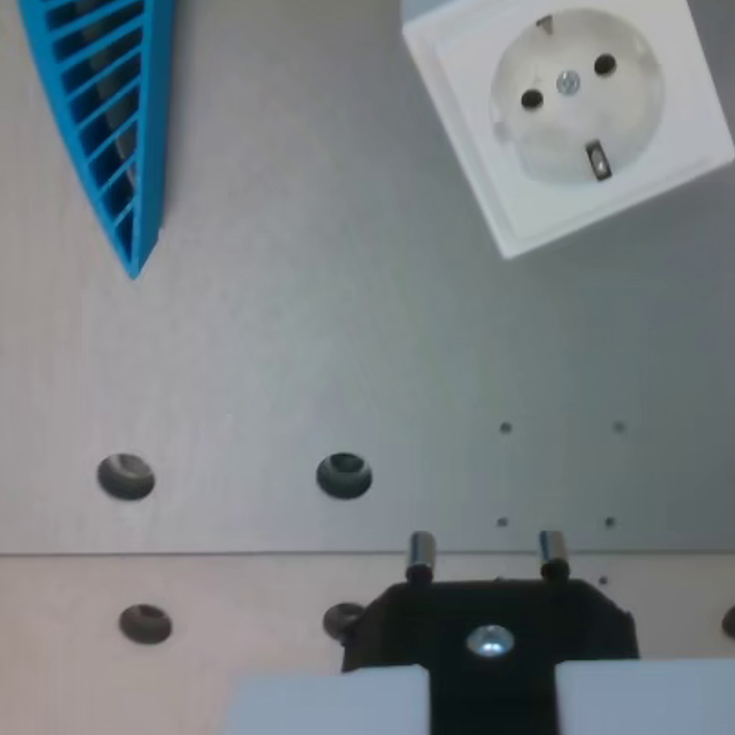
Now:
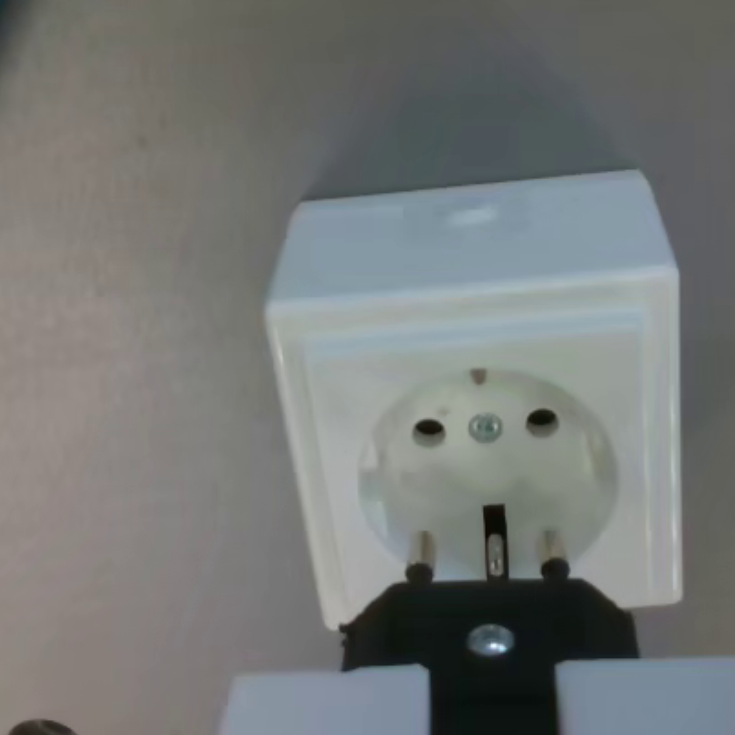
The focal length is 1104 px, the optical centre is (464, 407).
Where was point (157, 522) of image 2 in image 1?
[373, 267]
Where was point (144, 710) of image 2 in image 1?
[403, 420]
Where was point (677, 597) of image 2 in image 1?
[733, 156]
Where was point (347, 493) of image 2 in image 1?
[489, 141]
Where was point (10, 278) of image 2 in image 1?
[231, 112]
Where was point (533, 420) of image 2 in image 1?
[599, 68]
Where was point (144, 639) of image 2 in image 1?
[388, 362]
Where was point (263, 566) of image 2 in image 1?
[453, 279]
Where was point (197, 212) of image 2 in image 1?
[337, 21]
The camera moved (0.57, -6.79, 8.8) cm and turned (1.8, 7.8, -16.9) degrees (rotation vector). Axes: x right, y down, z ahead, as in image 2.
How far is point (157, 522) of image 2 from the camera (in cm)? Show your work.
In image 1: (373, 267)
Lens distortion: small
Corrected for the turn = (373, 267) rotated by (-1.8, -7.8, 16.9) degrees = (263, 257)
Disparity in y = 257 - 522 = -265 px
Pixels from centre = 257 - 407 = -150 px
Depth = (focal length × move down - pixels from centre × move ahead) / disparity = (1104 × (-6.79) - (-150) × 8.8) / (-265) = (-7496.16 - (-1320)) / (-265) = -6176.16 / (-265) = 23.3 cm
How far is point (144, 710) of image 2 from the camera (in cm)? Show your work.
In image 1: (403, 420)
Lens distortion: small
Corrected for the turn = (403, 420) rotated by (-1.8, -7.8, 16.9) degrees = (246, 414)
Disparity in y = 414 - 710 = -296 px
Pixels from centre = 414 - 407 = 7 px
Depth = (focal length × move down - pixels from centre × move ahead) / disparity = (1104 × (-6.79) - 7 × 8.8) / (-296) = (-7496.16 - 61.6) / (-296) = -7557.76 / (-296) = 25.5 cm
